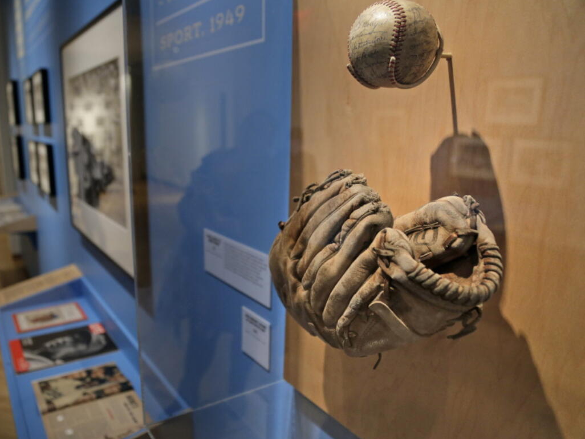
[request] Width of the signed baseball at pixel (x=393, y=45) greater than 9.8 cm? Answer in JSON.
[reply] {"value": false}
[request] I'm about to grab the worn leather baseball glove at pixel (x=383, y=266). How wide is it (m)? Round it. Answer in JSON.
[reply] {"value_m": 0.19}
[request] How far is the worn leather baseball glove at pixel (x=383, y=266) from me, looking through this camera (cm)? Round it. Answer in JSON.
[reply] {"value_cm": 46}
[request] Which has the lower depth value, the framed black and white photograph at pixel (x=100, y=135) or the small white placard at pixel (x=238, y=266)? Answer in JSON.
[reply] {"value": "small white placard"}
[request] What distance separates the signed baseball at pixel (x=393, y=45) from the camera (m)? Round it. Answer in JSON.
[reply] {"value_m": 0.46}
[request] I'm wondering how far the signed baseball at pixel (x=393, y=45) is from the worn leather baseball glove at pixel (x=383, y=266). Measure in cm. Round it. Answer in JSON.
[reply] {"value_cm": 17}
